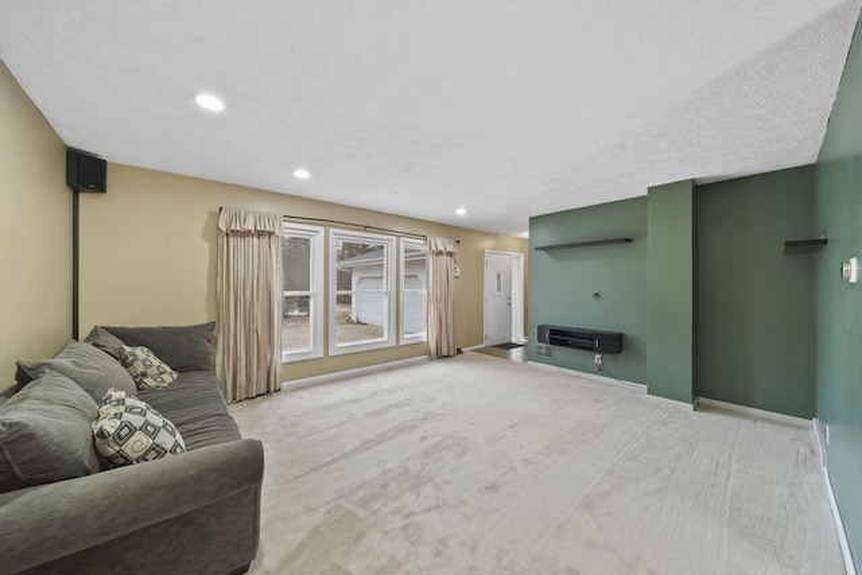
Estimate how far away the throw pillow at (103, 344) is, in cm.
254.1
